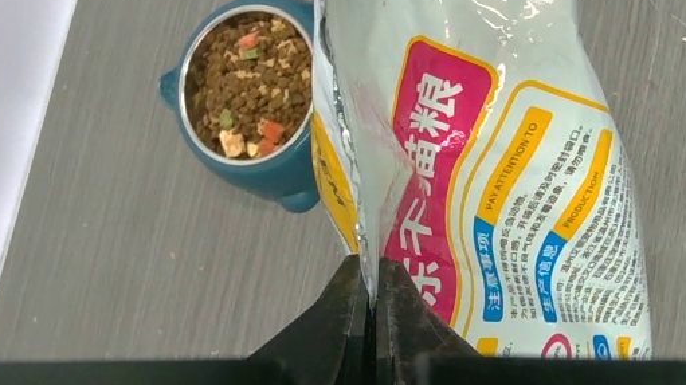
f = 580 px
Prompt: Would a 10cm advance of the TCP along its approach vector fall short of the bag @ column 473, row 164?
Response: no

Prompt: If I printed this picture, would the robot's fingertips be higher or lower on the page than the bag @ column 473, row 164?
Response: lower

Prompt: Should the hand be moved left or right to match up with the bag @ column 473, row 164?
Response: right

